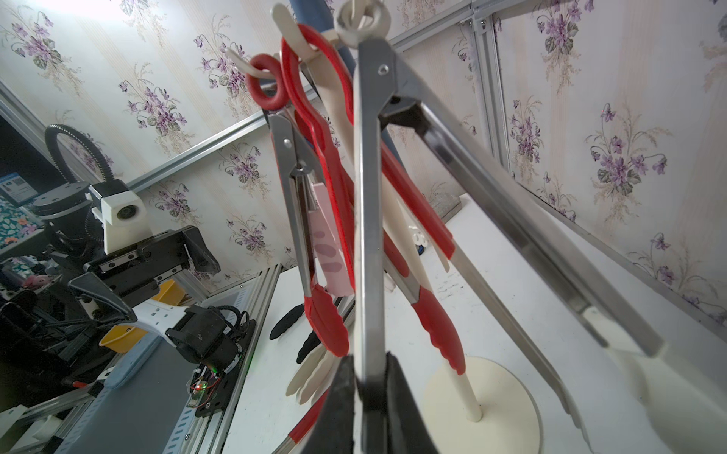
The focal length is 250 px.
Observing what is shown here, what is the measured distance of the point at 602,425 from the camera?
276 millimetres

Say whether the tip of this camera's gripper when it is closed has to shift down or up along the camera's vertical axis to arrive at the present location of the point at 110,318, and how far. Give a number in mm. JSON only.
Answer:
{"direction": "down", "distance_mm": 51}

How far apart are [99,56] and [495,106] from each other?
0.91 meters

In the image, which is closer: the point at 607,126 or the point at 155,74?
the point at 607,126

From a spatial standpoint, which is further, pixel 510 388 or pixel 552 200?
pixel 552 200

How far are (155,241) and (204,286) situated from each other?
0.63m

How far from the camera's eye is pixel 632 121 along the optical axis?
1.132ft

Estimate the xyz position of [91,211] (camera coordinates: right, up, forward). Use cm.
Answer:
(-34.6, 1.7, 32.0)

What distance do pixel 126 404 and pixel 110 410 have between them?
5.0 centimetres

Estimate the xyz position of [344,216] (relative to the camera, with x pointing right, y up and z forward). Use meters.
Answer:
(-0.012, 0.004, 0.140)

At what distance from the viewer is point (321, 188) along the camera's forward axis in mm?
160

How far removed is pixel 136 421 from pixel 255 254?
44.1 centimetres

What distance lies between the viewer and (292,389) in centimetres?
44.4

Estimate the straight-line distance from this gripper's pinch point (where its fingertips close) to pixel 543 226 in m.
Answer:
0.09

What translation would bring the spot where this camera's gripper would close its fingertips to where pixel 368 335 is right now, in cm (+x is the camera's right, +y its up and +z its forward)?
(0.0, 1.6, -0.9)

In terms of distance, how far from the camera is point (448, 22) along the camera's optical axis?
54.7 cm

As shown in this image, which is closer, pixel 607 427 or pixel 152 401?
pixel 607 427

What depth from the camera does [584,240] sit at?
455 millimetres

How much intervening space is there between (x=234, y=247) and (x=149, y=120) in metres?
0.38

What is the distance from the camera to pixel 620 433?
26.6 cm

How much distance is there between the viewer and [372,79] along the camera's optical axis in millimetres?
107

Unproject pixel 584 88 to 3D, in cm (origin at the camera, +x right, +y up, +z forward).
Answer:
(34.0, 19.9, 39.6)

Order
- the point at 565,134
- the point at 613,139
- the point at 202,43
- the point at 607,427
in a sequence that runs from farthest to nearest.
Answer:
the point at 202,43, the point at 565,134, the point at 613,139, the point at 607,427

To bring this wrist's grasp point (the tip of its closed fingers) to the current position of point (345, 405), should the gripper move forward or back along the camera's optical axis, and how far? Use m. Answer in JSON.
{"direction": "back", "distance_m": 0.025}

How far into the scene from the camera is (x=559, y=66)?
0.42 m

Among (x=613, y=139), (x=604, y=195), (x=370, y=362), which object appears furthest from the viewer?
(x=604, y=195)

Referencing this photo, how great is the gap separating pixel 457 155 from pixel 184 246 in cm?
40.6
